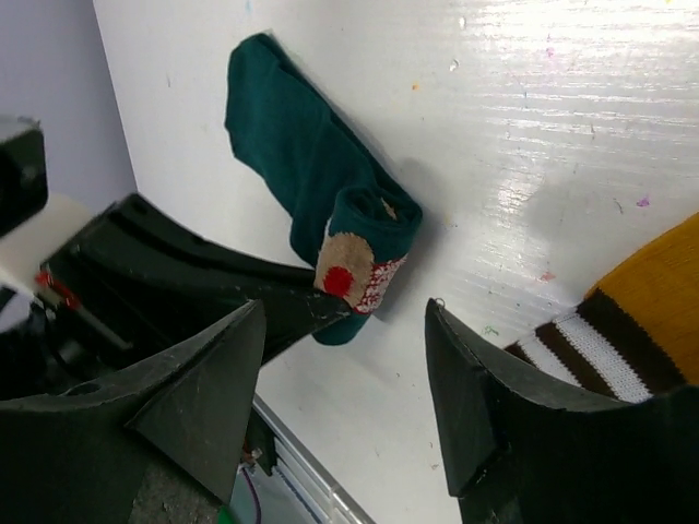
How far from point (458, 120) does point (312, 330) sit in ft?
0.395

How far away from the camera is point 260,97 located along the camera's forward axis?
252mm

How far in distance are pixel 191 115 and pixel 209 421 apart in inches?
13.67

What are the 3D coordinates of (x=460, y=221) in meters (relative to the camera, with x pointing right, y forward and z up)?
(0.043, 0.180, 0.016)

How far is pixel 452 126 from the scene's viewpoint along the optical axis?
16.9 cm

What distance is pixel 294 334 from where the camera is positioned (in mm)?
219

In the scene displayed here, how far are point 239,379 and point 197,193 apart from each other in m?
0.346

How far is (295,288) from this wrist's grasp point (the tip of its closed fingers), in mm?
65

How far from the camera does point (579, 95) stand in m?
0.130

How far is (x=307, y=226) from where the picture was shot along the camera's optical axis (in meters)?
0.246

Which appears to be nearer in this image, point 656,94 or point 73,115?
point 656,94

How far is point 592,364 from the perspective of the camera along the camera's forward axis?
144mm

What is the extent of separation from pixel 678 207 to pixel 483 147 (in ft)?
0.218

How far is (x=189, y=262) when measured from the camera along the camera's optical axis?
206 millimetres

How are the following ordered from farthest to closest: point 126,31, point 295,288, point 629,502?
point 126,31, point 295,288, point 629,502

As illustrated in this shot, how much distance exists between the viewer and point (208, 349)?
0.099 m

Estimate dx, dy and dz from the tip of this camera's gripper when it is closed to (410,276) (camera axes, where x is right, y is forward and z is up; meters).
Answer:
(0.031, 0.066, 0.010)

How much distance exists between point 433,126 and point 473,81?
25mm

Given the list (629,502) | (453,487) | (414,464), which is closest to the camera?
(629,502)

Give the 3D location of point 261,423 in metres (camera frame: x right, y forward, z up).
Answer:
(-0.103, 0.457, -0.174)

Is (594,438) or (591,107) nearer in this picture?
(594,438)

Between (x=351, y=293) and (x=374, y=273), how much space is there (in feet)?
0.056

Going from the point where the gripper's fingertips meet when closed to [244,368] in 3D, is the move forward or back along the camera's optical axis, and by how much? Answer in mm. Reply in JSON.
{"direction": "back", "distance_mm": 26}

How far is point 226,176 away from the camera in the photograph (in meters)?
0.356

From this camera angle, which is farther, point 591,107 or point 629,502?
point 591,107

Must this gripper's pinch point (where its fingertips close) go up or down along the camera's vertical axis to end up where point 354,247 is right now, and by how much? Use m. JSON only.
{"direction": "up", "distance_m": 0.024}

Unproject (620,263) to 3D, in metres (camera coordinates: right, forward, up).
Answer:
(0.083, 0.135, -0.001)
